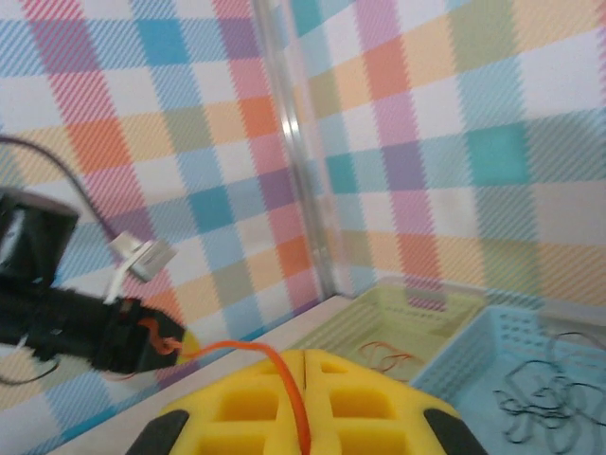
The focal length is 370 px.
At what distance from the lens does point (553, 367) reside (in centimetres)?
50.4

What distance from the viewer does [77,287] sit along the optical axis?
0.665 meters

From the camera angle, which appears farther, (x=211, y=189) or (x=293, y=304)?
(x=293, y=304)

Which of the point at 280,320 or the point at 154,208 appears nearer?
the point at 154,208

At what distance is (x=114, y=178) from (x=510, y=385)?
2.393 ft

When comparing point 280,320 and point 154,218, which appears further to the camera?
point 280,320

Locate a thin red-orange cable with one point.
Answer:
(228, 346)

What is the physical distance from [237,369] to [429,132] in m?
0.554

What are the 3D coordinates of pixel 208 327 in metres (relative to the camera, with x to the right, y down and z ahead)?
(-0.197, 0.216, 0.815)

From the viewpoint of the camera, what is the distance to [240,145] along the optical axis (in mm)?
843

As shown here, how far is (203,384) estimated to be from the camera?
2.254 feet

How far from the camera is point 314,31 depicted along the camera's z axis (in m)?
0.768

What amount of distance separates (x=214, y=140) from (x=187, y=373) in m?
0.503

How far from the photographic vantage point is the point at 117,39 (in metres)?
0.690

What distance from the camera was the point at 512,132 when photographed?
52.1 cm

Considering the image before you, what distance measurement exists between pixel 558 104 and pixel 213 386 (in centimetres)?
55.9

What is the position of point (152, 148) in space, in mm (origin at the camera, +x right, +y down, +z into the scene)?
(-288, -159, 732)

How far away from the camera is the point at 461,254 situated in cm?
64.8
